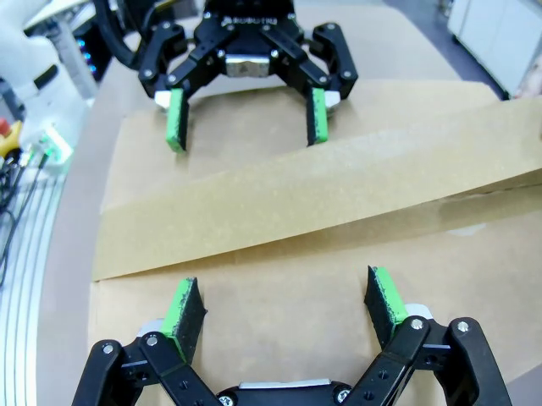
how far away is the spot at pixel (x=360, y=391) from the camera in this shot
72 millimetres

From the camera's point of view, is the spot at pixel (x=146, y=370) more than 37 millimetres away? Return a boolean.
true

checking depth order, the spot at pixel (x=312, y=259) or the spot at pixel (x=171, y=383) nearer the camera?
the spot at pixel (x=171, y=383)

